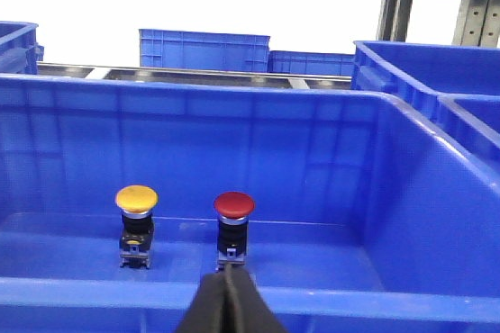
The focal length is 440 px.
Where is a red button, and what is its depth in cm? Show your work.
Location: (232, 204)
Edge pixels: (213, 205), (254, 205)
Span in the image = 254 - 213 = 41 px
Actual span ≈ 3.8 cm
Distance = focal length · actual span / span in the image = 440 · 3.8 / 41 = 40.8 cm
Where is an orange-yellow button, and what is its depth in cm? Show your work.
Location: (136, 198)
Edge pixels: (115, 199), (157, 199)
Span in the image = 157 - 115 = 42 px
Actual span ≈ 3.8 cm
Distance = focal length · actual span / span in the image = 440 · 3.8 / 42 = 39.8 cm
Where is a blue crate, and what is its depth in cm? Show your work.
Location: (164, 49)
Edge pixels: (140, 47), (267, 54)
Span in the image = √((267 - 140)² + (54 - 47)²) = 127 px
Actual span ≈ 42.0 cm
Distance = focal length · actual span / span in the image = 440 · 42.0 / 127 = 145.5 cm
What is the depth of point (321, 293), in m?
0.18
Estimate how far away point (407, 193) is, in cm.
39.4
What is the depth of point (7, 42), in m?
0.62
